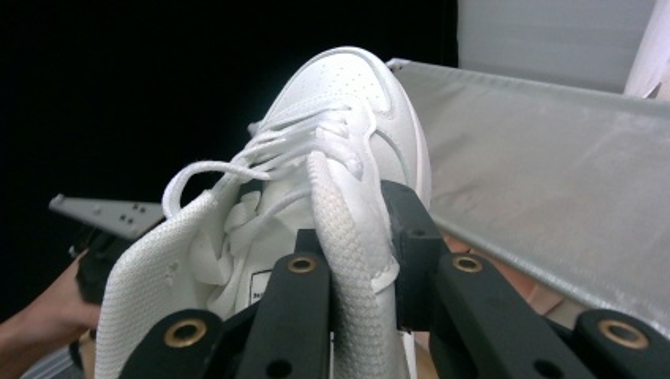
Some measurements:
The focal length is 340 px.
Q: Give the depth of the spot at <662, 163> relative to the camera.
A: Roughly 27.8 cm.
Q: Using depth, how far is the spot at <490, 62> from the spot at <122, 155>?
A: Roughly 160.1 cm.
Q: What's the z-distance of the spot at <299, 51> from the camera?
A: Roughly 122.5 cm.
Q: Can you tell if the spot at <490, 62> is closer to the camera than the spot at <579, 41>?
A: No.
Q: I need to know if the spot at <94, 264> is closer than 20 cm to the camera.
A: No.
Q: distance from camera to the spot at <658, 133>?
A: Roughly 29.6 cm.
